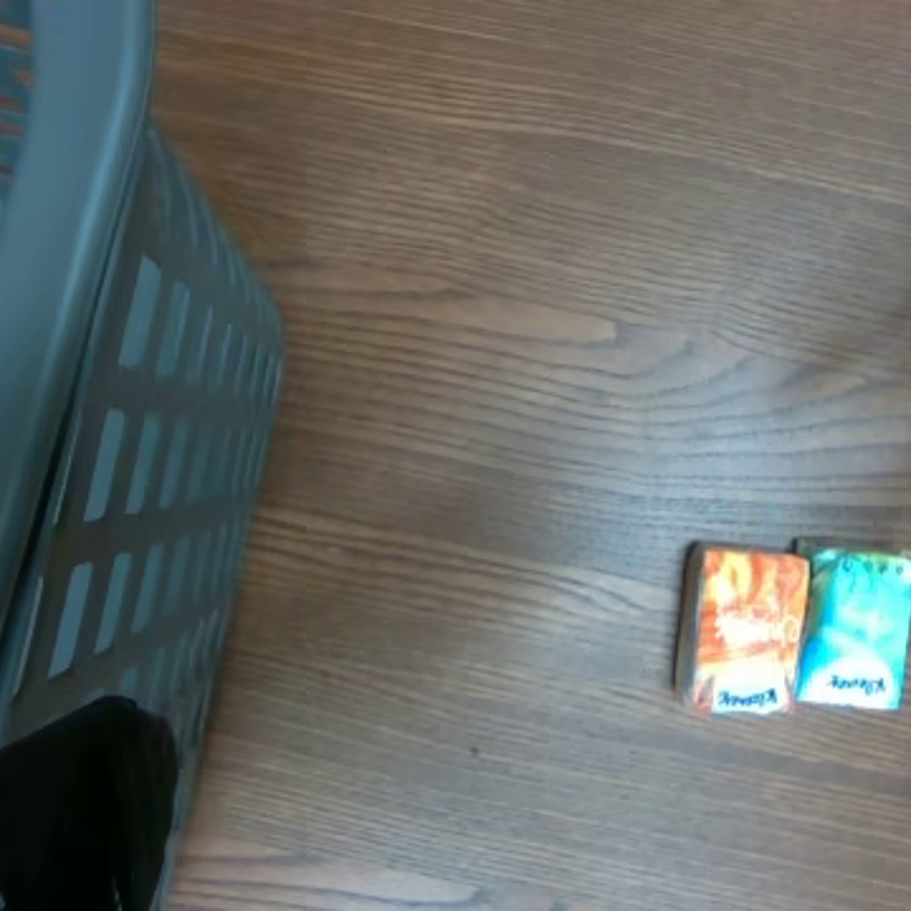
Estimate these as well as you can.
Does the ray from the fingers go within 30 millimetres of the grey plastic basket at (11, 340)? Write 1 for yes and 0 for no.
0
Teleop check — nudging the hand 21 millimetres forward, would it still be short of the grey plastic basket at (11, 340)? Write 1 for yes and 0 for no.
1
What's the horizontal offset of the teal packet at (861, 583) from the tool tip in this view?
142 millimetres right
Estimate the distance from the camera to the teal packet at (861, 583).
377 millimetres
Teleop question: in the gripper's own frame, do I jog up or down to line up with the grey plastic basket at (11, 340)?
up
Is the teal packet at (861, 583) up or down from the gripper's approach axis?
down
